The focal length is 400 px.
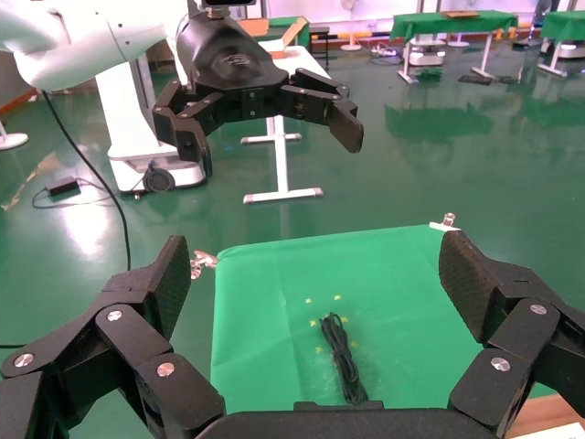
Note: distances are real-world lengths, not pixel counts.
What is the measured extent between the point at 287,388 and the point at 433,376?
251mm

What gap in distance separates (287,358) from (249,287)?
206 millimetres

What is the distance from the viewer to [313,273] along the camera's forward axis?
0.909 metres

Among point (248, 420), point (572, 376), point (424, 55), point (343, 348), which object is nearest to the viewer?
point (248, 420)

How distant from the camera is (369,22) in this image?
410.3 cm

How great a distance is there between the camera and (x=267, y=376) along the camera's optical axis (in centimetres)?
68.3

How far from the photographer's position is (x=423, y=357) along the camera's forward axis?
712 millimetres

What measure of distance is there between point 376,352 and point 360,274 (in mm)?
214

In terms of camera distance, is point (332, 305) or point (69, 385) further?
point (332, 305)

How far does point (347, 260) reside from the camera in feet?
3.116

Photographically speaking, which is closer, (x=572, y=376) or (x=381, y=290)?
(x=572, y=376)

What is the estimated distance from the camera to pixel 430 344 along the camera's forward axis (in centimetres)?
73.6

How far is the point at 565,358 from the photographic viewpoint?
9.3cm

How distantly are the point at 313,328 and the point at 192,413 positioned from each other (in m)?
0.725

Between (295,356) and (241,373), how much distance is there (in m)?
0.100

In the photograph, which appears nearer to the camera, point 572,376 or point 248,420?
point 248,420

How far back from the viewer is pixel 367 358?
0.713 m

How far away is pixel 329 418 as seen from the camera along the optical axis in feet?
0.222

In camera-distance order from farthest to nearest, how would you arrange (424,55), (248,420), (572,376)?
(424,55) → (572,376) → (248,420)

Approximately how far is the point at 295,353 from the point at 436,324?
0.284 m

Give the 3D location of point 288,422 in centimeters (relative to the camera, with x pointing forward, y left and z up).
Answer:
(6.7, 0.1, -3.4)

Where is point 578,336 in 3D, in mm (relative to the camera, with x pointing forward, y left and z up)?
(96, -69, -28)

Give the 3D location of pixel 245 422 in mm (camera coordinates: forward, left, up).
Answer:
(67, 8, -35)
